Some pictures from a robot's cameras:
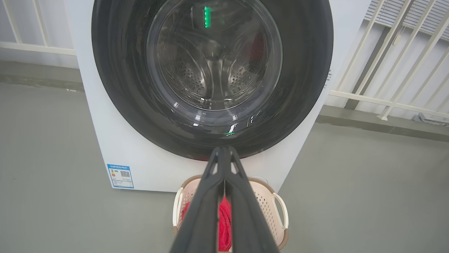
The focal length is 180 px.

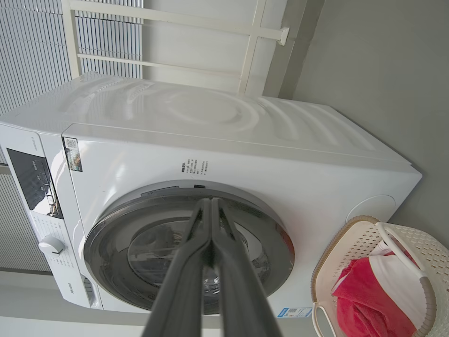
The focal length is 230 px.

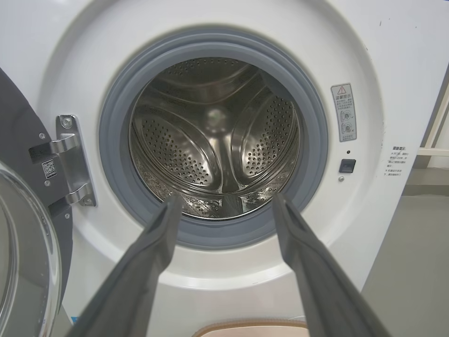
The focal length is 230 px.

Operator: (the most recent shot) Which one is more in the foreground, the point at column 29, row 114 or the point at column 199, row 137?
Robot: The point at column 29, row 114 sits closer.
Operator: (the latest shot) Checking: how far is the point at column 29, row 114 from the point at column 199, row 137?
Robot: Looks like 460 mm.
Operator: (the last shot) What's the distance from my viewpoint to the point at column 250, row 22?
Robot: It's about 264 mm away.
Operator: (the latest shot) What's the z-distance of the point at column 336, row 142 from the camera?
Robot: It's about 335 mm away.
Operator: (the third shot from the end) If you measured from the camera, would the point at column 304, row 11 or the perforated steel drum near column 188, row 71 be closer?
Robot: I'd say the point at column 304, row 11.
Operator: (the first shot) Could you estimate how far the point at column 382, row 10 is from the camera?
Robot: It's 962 mm away.
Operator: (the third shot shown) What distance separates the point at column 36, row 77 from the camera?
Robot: About 269 mm from the camera.
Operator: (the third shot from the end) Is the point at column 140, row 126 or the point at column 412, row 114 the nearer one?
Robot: The point at column 140, row 126 is in front.
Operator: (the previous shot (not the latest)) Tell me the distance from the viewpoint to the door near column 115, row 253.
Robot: About 499 mm.
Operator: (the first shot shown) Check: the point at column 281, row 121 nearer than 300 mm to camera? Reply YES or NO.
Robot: NO
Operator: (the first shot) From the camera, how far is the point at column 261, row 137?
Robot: Approximately 453 mm.
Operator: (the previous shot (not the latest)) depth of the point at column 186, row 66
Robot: Approximately 1189 mm.
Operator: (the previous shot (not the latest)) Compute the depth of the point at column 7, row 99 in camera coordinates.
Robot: Maybe 1188 mm.
